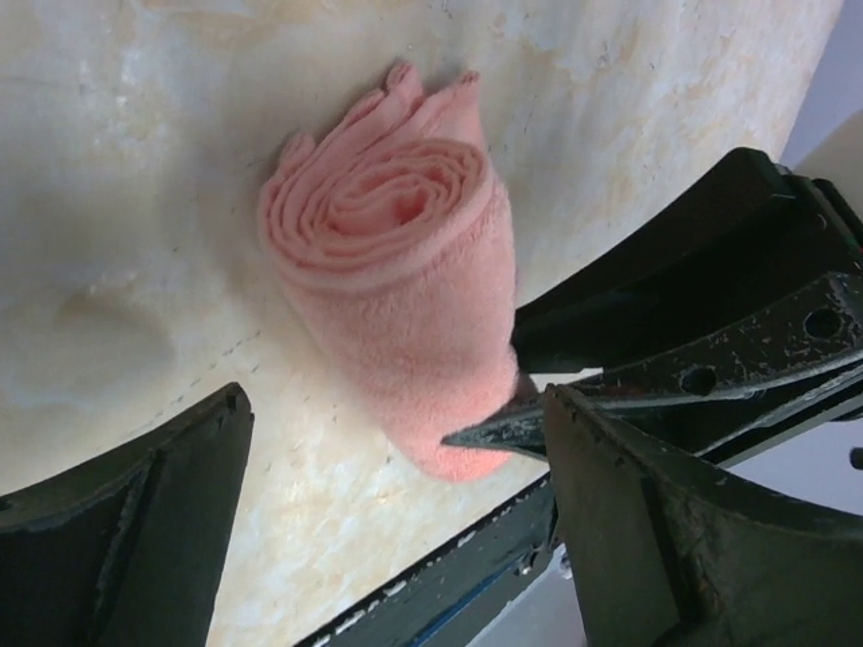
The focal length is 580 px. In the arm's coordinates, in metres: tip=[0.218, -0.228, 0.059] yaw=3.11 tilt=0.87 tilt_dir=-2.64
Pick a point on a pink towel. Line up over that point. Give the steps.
Pink towel: pixel (383, 201)
Going straight down, the gripper lands at: (331, 363)
Offset right in the picture ≈ 0.019 m
Offset up in the picture ≈ 0.044 m
Picture right, in the arm's axes = (cos(yaw), sin(yaw)) = (cos(3.11), sin(3.11)) = (-1.000, 0.032)
Picture up, in the arm's axes = (-sin(yaw), cos(yaw)) = (-0.032, -1.000)
Move = offset right × picture right + offset up × picture up = 0.019 × (-1.000, 0.032) + 0.044 × (-0.032, -1.000) = (-0.020, -0.043) m
Goal = tip + move = (0.218, -0.228) + (-0.020, -0.043) = (0.198, -0.271) m
Distance to move = √((-0.020)² + (-0.043)²) = 0.047 m
Already lined up (within 0.02 m)? 0.047 ≥ 0.02, so no
